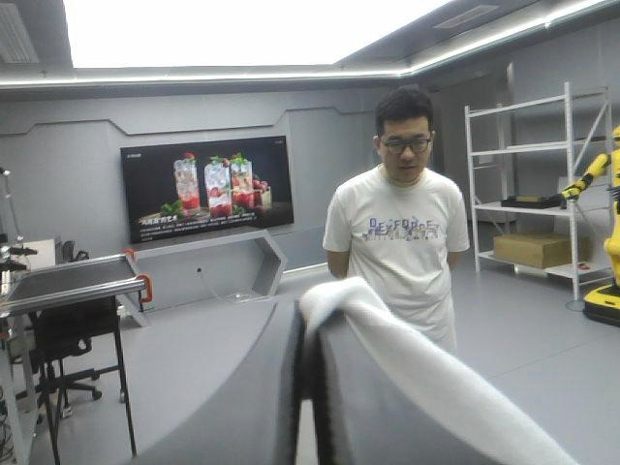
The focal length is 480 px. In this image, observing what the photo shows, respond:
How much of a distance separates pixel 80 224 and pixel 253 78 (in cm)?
216.7

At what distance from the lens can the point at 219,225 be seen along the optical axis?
5.017 metres

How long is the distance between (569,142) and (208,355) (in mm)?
3422

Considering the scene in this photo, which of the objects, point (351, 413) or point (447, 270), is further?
point (447, 270)

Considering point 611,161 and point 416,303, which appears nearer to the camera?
point 416,303

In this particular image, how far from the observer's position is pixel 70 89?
168.42 inches

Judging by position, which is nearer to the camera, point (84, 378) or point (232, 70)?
point (84, 378)

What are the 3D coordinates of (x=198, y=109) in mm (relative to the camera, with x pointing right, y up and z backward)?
(-1102, 1010, -4904)

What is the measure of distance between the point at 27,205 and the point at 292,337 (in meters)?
4.914

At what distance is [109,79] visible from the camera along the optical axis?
427.5 centimetres

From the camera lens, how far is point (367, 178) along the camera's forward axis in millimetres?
1532

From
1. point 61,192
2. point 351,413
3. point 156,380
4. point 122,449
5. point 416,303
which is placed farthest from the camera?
point 61,192

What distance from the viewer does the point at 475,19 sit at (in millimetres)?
4578

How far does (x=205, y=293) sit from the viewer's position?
5.083 meters

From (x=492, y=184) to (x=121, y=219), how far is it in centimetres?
394.0

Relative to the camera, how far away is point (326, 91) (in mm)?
5492

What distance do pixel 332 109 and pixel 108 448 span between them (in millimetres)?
4014

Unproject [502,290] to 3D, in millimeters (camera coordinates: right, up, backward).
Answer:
(1830, -761, -4499)

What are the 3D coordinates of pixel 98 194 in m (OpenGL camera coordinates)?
(-1.967, 0.137, -4.568)

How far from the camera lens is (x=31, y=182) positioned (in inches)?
170.73

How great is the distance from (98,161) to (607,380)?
171.25 inches

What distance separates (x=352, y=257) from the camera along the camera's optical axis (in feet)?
5.140

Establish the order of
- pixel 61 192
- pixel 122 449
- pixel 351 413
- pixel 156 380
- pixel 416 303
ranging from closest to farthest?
pixel 351 413, pixel 416 303, pixel 122 449, pixel 156 380, pixel 61 192
